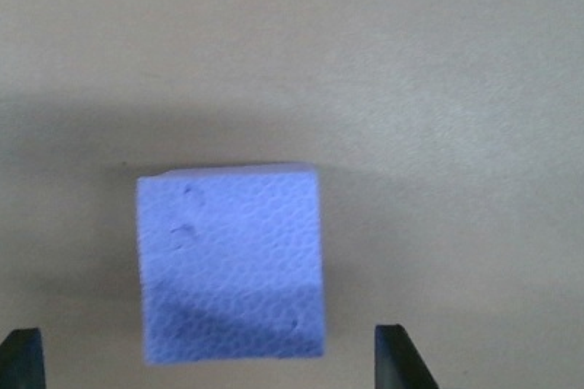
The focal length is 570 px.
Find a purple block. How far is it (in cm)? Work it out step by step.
Location: (230, 254)
Endpoints: (226, 168), (235, 357)
Size in pixels = sqrt((235 - 226)^2 + (357 - 168)^2) = 189 px
Actual size: about 6.1 cm
Depth = focal length * actual size / size in pixels = 570 * 6.1 / 189 = 18.4 cm
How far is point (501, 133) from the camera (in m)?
0.238
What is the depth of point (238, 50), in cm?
24.3
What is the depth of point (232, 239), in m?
0.181
